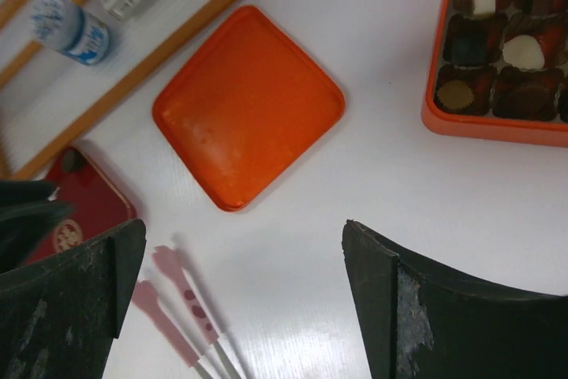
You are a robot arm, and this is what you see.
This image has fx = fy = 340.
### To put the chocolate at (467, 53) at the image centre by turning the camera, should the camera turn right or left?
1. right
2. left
1. right

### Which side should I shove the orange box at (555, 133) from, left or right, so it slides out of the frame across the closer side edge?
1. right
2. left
2. left

